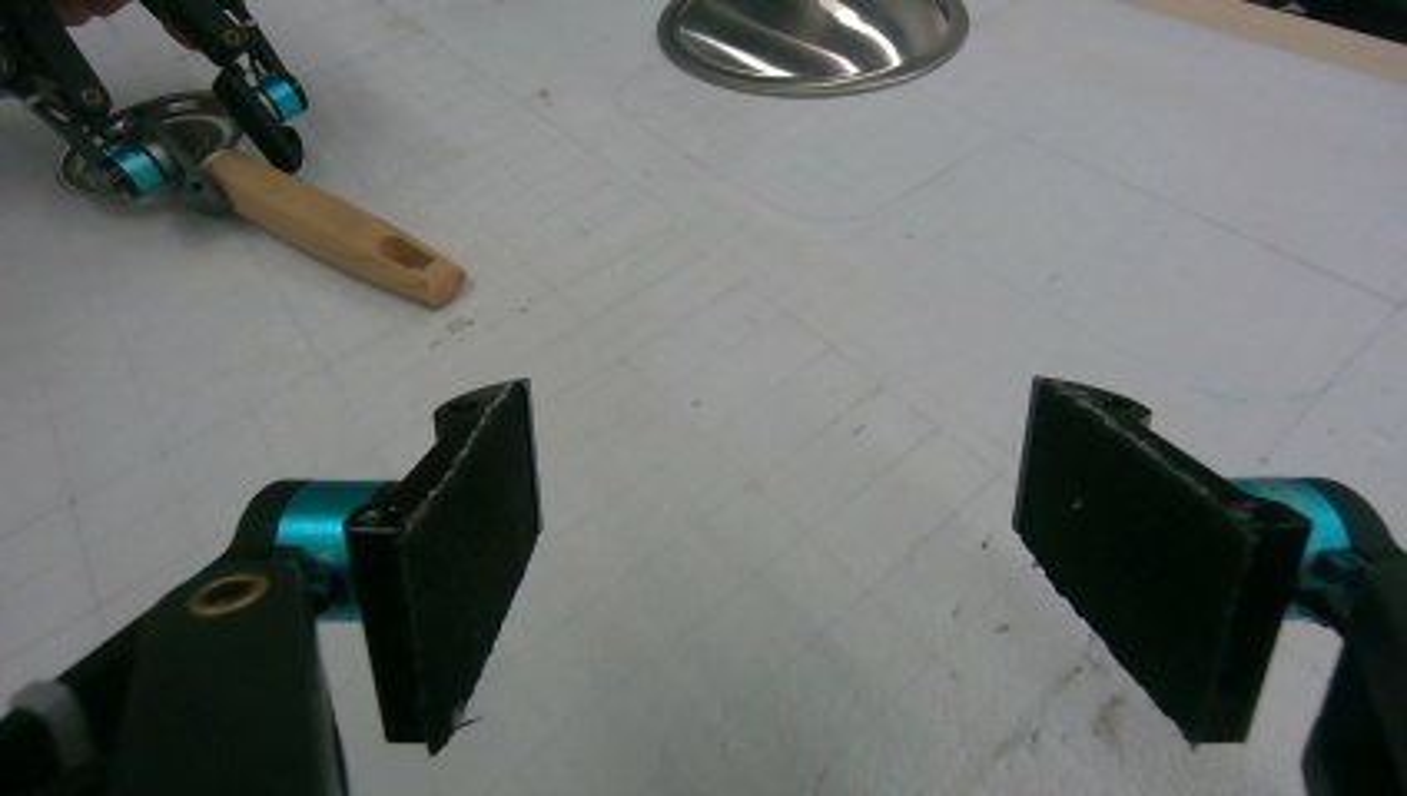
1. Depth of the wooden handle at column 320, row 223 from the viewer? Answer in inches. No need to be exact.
Around 10 inches.
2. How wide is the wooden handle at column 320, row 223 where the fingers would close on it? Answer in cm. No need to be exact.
Around 2 centimeters across.
